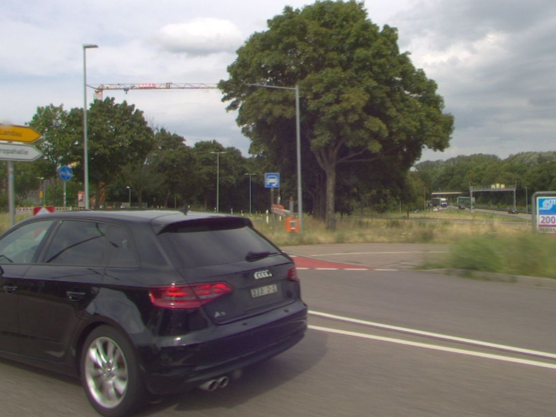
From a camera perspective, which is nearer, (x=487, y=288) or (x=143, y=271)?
(x=143, y=271)

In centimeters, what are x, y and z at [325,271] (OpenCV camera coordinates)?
(109, 139, 1133)

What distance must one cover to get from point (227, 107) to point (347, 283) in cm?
2272

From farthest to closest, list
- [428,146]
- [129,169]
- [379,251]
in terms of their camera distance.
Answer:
[129,169]
[428,146]
[379,251]

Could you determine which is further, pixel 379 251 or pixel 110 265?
pixel 379 251

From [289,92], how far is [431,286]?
56.6ft

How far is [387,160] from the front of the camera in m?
31.7

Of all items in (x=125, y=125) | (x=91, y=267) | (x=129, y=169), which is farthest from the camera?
(x=129, y=169)

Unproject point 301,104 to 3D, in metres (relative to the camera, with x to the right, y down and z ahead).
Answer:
(1.31, -5.31, 26.05)

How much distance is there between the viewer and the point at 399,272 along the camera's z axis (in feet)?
36.4

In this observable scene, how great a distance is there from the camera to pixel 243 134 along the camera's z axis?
2873cm

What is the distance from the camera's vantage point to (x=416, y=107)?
24241 millimetres

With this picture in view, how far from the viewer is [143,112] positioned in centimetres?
6418

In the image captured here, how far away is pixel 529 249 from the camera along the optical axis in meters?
9.64

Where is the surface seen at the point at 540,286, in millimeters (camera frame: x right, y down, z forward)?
(4899, 1398, 8950)

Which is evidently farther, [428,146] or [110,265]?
[428,146]

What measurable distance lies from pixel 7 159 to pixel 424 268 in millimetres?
10402

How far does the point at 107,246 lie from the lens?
408 cm

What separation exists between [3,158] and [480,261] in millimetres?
11325

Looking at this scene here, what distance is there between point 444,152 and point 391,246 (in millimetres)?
12876

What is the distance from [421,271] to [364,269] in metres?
1.36

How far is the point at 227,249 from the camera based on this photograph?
12.3ft

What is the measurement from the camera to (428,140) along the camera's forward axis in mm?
24403
